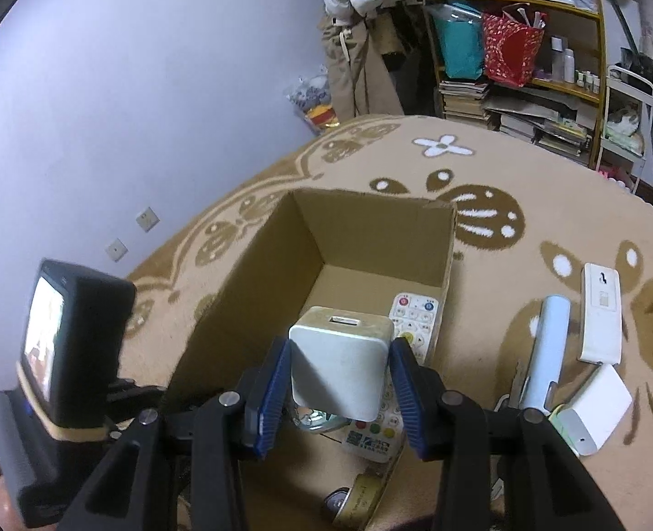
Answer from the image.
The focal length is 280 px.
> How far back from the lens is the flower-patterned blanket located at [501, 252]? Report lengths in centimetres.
25.7 centimetres
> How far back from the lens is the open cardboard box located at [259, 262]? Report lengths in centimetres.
21.9 centimetres
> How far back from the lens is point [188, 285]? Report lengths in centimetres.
37.9 centimetres
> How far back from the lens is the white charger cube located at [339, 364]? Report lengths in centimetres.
11.4 centimetres
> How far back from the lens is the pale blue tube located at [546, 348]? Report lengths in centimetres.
17.0 centimetres
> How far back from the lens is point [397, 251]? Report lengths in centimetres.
24.4 centimetres
